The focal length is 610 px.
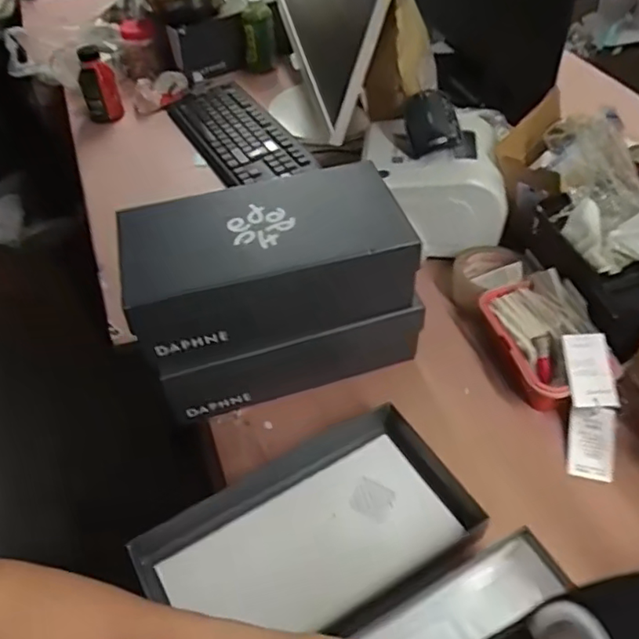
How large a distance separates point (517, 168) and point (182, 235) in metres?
0.451

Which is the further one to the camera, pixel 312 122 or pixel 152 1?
pixel 312 122

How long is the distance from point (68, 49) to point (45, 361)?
95.1cm

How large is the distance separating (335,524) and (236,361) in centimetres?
19.5

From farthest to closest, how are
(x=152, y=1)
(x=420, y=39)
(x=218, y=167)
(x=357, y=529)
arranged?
(x=152, y=1), (x=218, y=167), (x=420, y=39), (x=357, y=529)

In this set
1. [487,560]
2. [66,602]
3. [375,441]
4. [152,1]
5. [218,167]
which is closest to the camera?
[66,602]

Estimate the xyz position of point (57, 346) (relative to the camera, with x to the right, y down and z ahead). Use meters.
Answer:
(-0.754, 0.079, 1.739)

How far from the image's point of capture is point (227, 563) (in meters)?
0.579

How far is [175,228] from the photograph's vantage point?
62.6cm

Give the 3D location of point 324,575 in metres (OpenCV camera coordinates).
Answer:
(0.005, 0.245, 0.579)

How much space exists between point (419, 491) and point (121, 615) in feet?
1.148

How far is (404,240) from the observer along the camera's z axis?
0.606m

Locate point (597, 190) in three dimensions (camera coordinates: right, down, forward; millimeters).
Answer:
(334, -154, 734)

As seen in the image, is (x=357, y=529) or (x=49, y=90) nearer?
(x=357, y=529)

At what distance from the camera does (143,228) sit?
0.620m

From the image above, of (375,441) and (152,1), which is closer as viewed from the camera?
(375,441)

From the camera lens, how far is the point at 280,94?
117.7 cm

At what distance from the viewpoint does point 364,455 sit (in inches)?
25.64

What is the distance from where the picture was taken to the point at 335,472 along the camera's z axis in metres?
0.637

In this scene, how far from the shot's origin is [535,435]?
0.657 m

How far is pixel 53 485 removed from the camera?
153.2cm

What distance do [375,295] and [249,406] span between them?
0.645ft

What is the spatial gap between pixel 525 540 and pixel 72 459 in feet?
4.490
